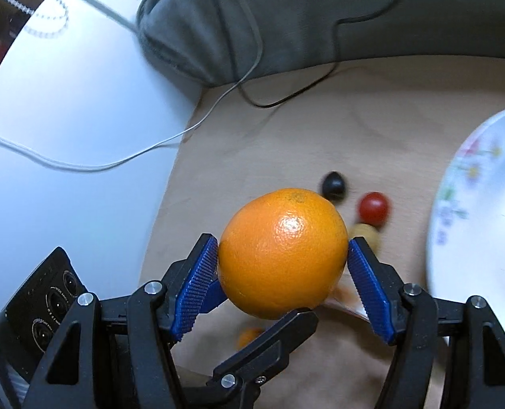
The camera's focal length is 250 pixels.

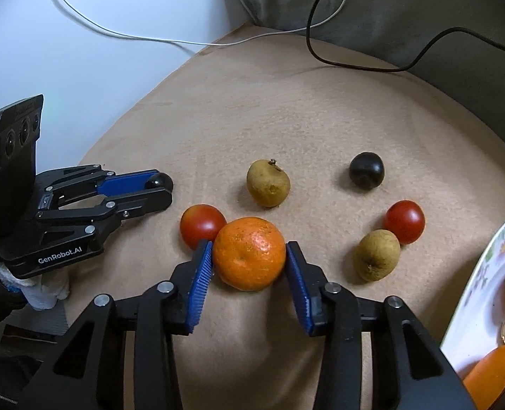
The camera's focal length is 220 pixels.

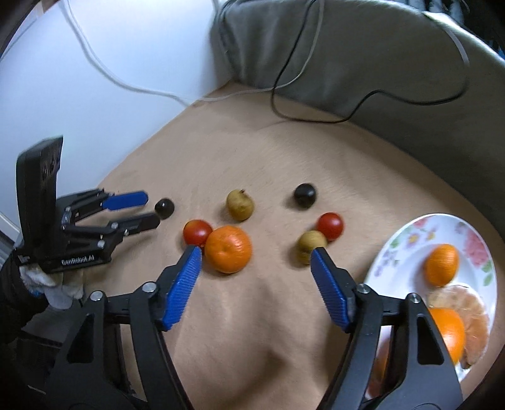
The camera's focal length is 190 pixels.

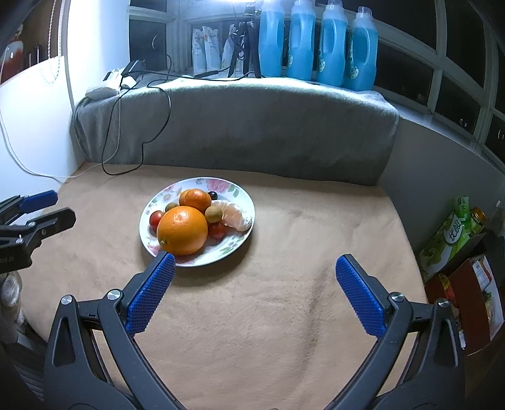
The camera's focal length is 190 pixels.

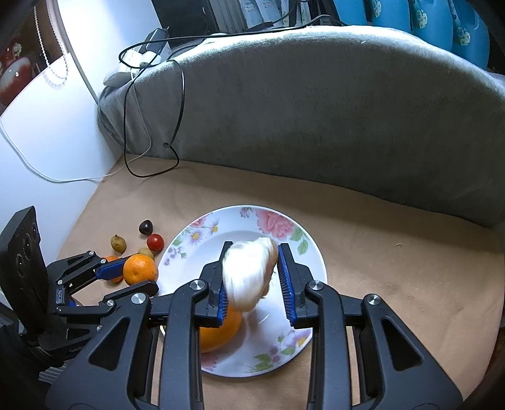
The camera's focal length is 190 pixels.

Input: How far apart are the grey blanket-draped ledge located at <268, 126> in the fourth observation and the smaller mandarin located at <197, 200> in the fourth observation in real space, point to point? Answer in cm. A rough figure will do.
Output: 19 cm
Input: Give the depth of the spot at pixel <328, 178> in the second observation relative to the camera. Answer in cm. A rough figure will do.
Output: 14 cm
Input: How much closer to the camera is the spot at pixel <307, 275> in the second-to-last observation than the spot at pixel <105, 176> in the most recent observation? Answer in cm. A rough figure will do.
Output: 19 cm
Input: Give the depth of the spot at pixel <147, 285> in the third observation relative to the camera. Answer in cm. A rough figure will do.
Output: 7 cm
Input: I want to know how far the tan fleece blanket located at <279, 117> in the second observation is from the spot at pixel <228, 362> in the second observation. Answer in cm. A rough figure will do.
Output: 18 cm
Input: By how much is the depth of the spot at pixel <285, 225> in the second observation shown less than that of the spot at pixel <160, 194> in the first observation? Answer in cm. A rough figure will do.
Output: 28 cm
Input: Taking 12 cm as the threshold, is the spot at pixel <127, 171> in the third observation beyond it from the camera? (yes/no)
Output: Yes
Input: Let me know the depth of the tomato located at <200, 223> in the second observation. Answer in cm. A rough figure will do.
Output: 12 cm
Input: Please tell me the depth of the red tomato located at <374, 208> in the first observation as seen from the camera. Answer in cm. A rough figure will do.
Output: 16 cm
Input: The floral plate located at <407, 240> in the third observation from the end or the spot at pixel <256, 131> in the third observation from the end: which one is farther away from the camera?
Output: The spot at pixel <256, 131> in the third observation from the end
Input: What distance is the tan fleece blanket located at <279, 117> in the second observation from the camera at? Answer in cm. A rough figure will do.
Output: 17 cm
